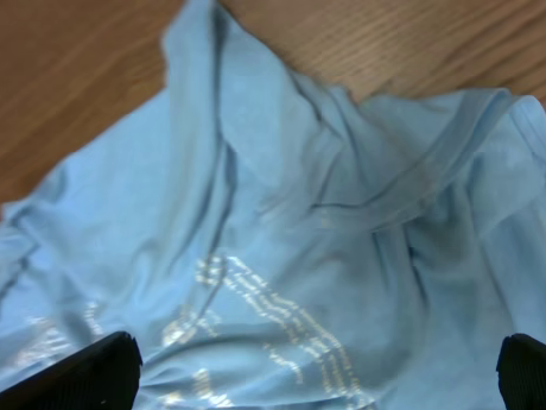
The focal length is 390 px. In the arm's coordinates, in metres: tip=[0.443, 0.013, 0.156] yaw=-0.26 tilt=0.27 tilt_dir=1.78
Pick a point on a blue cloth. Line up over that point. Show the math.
Blue cloth: at (319, 241)
Going straight down, the gripper lands at: (350, 221)
Gap right in the image ≈ -0.020 m
Gap up in the image ≈ -0.016 m
Image right, in the arm's axes = (cos(yaw), sin(yaw)) = (cos(-0.26), sin(-0.26)) = (0.966, -0.257)
Image up, in the arm's axes = (-sin(yaw), cos(yaw)) = (0.257, 0.966)
Move = gap right · image right + gap up · image up = -0.020 · (0.966, -0.257) + (-0.016) · (0.257, 0.966) = (-0.023, -0.010) m
Target = tip + move = (0.443, 0.013) + (-0.023, -0.010) = (0.420, 0.003) m
Length of the move = √((-0.023)² + (-0.010)²) = 0.025 m
Lined up to begin with (within 0.02 m)? 0.025 ≥ 0.02, so no
